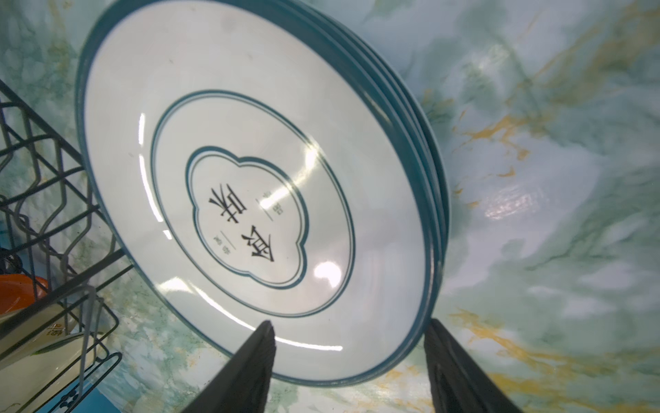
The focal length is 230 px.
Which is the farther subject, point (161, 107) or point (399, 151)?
point (161, 107)

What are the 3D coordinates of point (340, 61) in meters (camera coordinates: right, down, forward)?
(-0.002, -0.036, 0.063)

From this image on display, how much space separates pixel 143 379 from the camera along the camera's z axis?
391 mm

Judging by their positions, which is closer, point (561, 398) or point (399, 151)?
point (399, 151)

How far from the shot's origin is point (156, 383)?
1.232 feet

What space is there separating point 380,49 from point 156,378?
526mm

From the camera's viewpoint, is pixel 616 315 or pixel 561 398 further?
pixel 561 398

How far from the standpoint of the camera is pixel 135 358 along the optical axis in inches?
14.09

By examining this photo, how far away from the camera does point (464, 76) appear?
89mm

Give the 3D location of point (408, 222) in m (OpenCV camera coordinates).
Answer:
(0.021, 0.007, 0.080)

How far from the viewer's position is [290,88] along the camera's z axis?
2.97 inches

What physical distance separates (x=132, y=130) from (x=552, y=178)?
187 millimetres

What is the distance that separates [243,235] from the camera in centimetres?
12.0

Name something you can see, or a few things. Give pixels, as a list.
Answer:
- cream plate [35, 336]

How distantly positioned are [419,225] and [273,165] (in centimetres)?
6.2

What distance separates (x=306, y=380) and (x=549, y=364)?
0.446 ft

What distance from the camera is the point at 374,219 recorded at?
0.288 ft

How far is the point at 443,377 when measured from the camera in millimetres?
81
